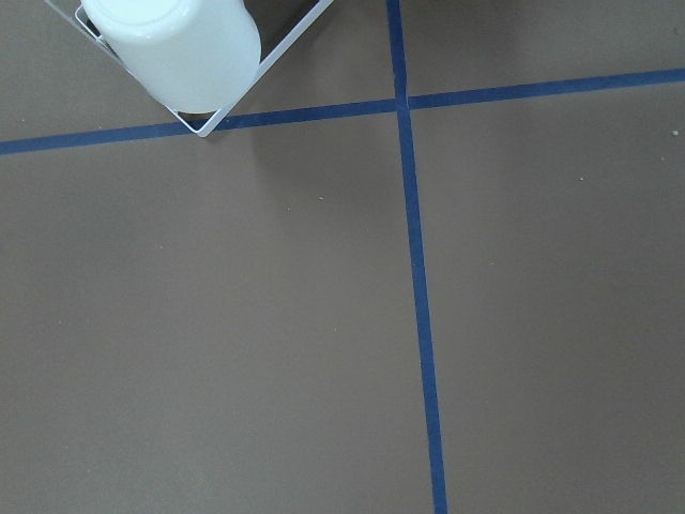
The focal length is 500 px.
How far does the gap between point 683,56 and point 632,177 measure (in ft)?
0.319

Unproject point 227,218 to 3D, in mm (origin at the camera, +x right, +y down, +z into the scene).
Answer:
(-88, -31, 378)

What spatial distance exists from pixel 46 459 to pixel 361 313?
27.0 cm

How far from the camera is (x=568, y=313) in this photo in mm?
370

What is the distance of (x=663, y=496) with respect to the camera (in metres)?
0.369

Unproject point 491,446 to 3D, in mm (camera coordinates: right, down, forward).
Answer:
(111, 139, 372)

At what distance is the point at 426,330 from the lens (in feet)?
1.225

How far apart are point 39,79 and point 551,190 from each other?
1.308 ft

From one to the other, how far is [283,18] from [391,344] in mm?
258

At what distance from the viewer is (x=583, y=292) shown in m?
0.369

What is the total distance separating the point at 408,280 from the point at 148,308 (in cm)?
19.9

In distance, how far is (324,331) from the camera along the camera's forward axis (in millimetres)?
376

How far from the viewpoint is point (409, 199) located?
1.223 feet

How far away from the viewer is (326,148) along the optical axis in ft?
1.229

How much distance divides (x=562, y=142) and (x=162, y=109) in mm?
302

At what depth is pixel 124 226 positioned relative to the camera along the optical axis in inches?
14.97

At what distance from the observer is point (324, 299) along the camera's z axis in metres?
0.376

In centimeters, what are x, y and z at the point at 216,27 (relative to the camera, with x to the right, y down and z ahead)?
(-6.1, -11.3, 24.2)
